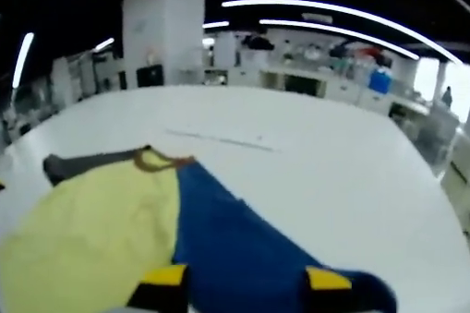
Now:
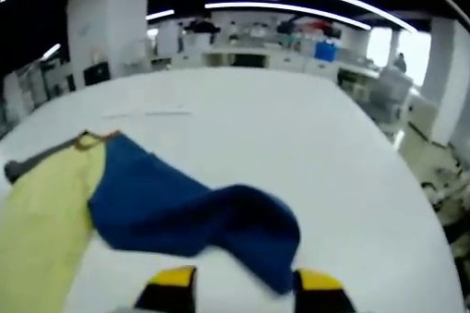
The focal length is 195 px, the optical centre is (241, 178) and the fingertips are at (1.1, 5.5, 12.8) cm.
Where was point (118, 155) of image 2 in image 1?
[195, 191]
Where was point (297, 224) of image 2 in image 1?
[396, 302]
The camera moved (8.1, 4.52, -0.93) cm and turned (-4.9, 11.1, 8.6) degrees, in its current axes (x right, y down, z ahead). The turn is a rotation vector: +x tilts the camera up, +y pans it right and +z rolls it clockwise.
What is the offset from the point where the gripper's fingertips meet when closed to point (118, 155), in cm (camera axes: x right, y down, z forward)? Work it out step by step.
In image 1: (195, 191)
Lens distortion: too large to triangulate
Depth ≈ 26.2 cm
Right of the camera ≈ -19.4 cm
Down from the camera ≈ -3.7 cm
Offset = (right, down, depth) − fingertips = (-19.4, -3.7, 26.2) − (1.1, 5.5, 12.8) = (-20.5, -9.2, 13.4) cm
Between the fingers? no
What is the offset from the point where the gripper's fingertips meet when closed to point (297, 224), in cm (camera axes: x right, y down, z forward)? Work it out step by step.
In image 1: (396, 302)
Lens distortion: too large to triangulate
Depth ≈ 14.6 cm
Right of the camera ≈ 4.5 cm
Down from the camera ≈ 3.6 cm
Offset = (right, down, depth) − fingertips = (4.5, 3.6, 14.6) − (1.1, 5.5, 12.8) = (3.4, -1.9, 1.8) cm
Between the fingers? no
